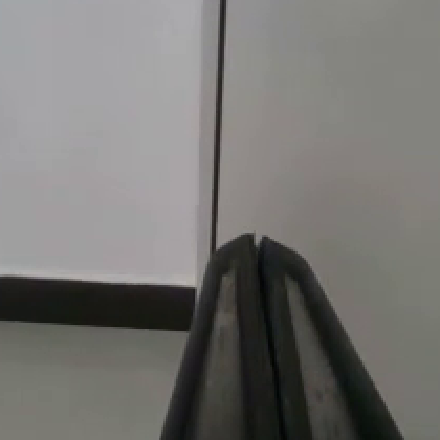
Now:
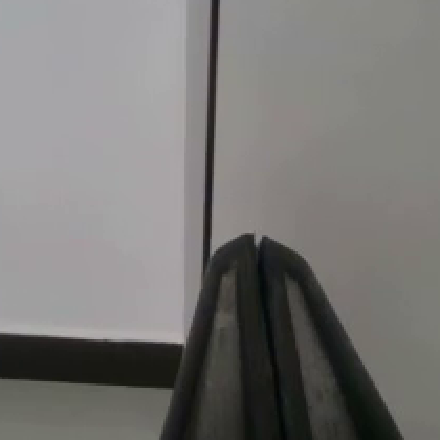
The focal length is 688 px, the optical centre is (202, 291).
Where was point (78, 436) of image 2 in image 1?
[96, 369]
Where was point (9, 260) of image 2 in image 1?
[36, 206]
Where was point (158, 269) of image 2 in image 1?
[170, 214]
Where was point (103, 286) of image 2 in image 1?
[120, 230]
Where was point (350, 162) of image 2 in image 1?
[336, 70]
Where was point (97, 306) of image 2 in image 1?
[114, 250]
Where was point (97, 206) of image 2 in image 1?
[116, 154]
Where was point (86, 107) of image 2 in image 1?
[109, 62]
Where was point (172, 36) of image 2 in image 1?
out of view
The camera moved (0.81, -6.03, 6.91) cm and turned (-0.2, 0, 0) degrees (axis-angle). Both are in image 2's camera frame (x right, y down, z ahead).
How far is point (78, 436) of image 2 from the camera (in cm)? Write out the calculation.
Match in image 1: (96, 369)
Lens distortion: small
Corrected for the turn = (96, 369) rotated by (0.2, 0, 0) degrees = (96, 367)
Disparity in y = 367 − 436 = -69 px
Pixels from centre = 367 − 291 = 76 px
Depth = (focal length × move down − pixels from centre × move ahead) ÷ disparity = (688 × (-6.03) − 76 × 6.91) ÷ (-69) = (-4148.64 − 525.16) ÷ (-69) = -4673.8 ÷ (-69) = 67.7 cm
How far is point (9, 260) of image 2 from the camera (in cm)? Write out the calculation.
Match in image 1: (36, 206)
Lens distortion: small
Corrected for the turn = (36, 206) rotated by (0.2, 0, 0) degrees = (36, 204)
Disparity in y = 204 − 260 = -56 px
Pixels from centre = 204 − 291 = -87 px
Depth = (focal length × move down − pixels from centre × move ahead) ÷ disparity = (688 × (-6.03) − (-87) × 6.91) ÷ (-56) = (-4148.64 − (-601.17)) ÷ (-56) = -3547.47 ÷ (-56) = 63.3 cm
